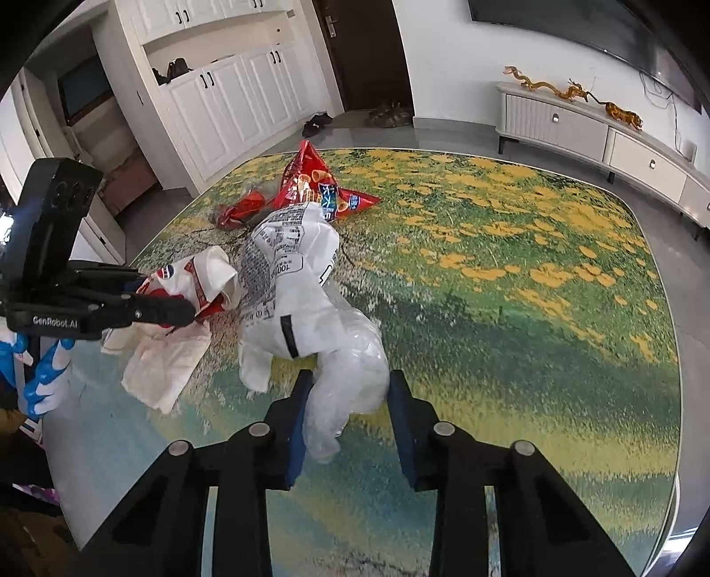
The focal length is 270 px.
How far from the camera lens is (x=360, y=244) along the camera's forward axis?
0.640ft

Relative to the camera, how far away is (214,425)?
132mm

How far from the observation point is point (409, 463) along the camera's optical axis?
7.0cm

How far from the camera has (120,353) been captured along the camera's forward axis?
189 mm

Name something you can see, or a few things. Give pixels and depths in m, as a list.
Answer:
- white printed bag (293, 266): 0.132 m

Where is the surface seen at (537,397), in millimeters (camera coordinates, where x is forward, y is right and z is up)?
(103, 90, -43)

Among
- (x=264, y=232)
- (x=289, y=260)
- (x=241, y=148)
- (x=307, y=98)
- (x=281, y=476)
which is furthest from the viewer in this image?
(x=307, y=98)

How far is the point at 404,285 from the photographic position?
0.163 m

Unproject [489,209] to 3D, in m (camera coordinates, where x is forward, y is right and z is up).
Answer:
(0.192, 0.113, 0.081)

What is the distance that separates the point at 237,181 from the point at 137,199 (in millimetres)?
3250

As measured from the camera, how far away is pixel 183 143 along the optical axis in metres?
1.304

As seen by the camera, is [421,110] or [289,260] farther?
[421,110]

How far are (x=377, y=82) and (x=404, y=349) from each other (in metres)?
2.657

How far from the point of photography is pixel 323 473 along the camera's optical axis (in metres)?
0.108

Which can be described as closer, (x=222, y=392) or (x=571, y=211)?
(x=222, y=392)

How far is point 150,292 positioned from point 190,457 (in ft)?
0.473

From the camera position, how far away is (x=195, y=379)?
15.4cm

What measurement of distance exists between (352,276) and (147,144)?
7.980 ft
